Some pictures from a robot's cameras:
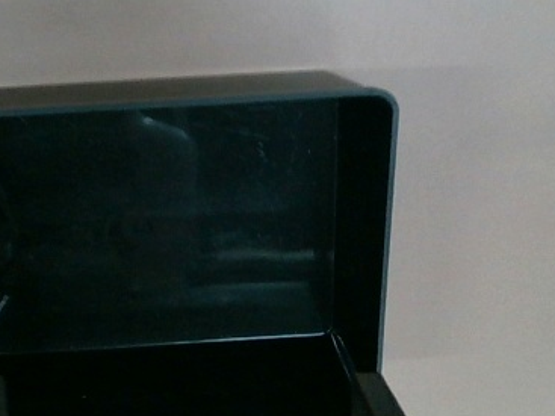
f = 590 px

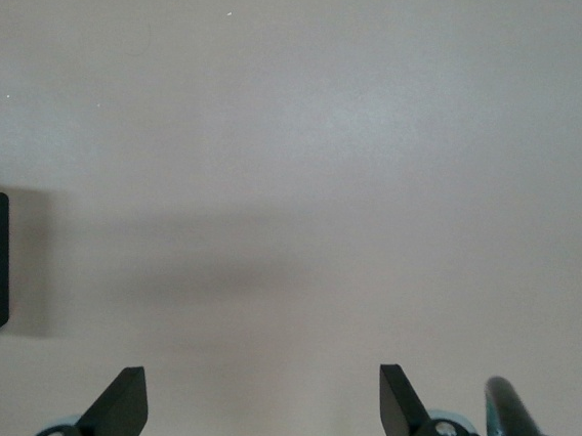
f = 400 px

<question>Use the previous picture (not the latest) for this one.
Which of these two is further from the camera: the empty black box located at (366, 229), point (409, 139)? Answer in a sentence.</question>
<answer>Point (409, 139) is farther.</answer>
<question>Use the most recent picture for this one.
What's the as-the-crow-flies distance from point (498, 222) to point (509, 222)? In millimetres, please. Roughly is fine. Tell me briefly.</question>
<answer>About 18 mm apart.</answer>
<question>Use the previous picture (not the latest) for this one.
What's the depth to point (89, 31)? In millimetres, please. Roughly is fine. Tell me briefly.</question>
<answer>Approximately 382 mm.</answer>
